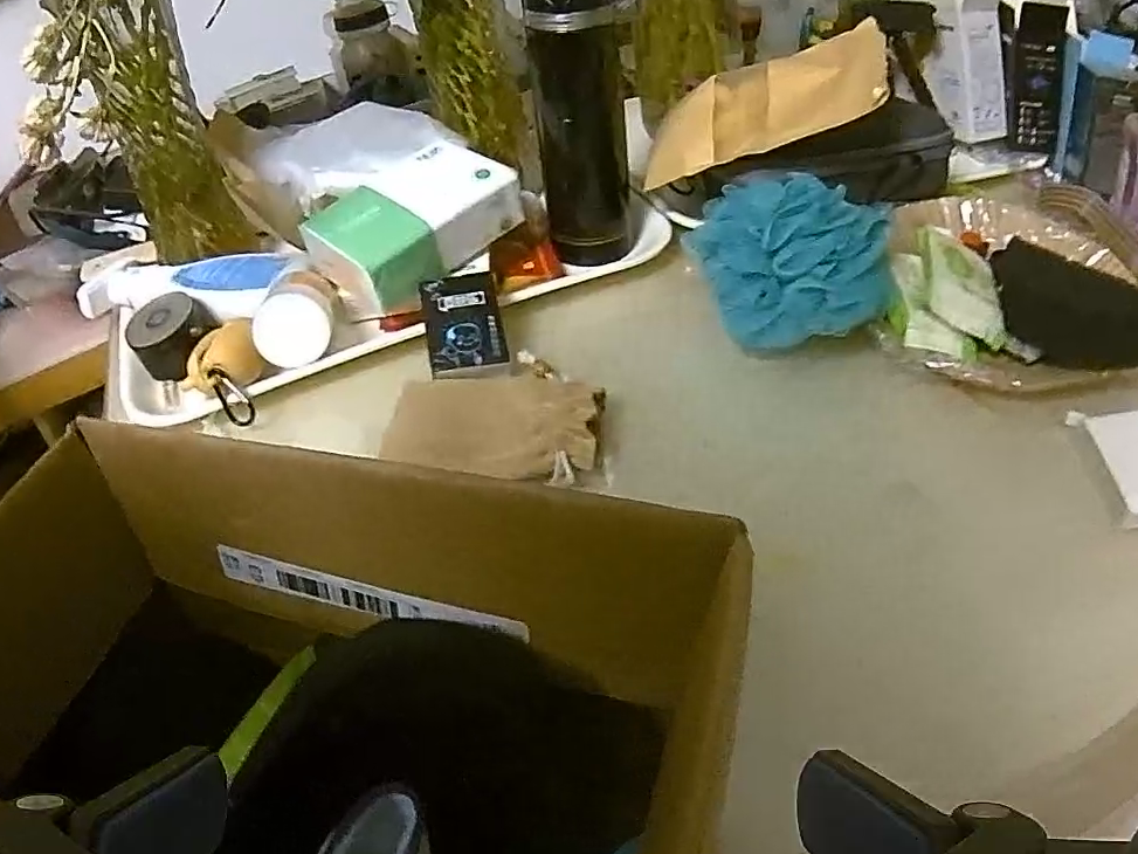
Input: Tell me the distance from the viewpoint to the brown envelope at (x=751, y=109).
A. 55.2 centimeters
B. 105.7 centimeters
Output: A.
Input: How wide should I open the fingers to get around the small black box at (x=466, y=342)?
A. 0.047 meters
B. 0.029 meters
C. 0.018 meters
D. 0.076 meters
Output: A.
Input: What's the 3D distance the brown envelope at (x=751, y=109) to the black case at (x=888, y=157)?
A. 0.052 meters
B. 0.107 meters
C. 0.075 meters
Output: B.
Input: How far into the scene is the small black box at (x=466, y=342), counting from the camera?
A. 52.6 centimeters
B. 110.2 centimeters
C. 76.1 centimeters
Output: A.
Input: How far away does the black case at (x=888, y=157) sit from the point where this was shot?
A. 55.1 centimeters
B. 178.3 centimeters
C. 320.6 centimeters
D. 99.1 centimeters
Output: A.
